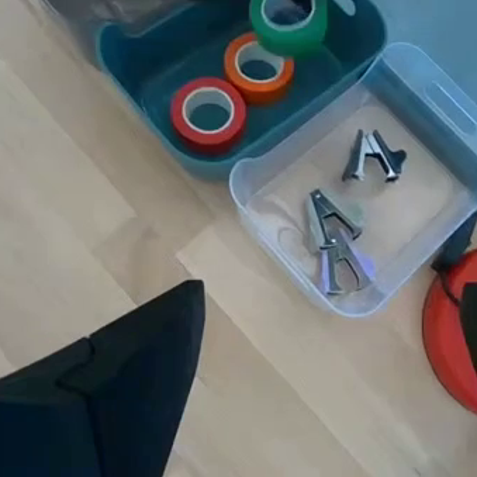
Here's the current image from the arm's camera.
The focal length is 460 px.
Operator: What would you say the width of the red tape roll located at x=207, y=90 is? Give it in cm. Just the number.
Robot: 6.1
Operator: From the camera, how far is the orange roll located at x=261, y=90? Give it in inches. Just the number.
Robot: 15.5
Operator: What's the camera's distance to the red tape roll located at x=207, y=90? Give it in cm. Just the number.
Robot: 39.0
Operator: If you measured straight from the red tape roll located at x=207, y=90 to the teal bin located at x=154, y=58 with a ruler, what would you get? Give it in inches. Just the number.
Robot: 2.2
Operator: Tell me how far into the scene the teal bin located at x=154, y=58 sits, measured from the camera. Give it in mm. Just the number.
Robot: 392
